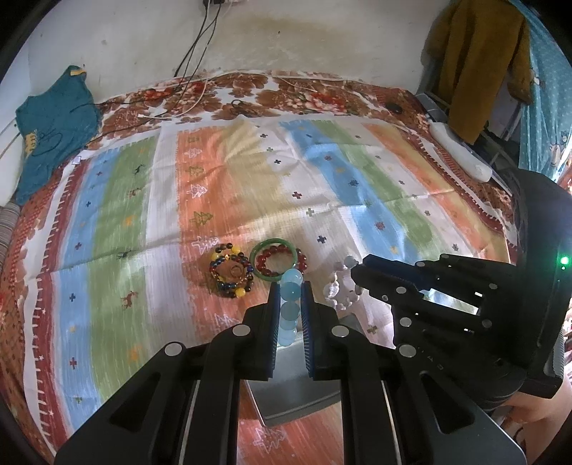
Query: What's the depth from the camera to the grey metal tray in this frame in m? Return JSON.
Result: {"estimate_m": 0.221}
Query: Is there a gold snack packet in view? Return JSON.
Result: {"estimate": false}
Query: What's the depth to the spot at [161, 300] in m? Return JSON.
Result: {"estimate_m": 0.262}
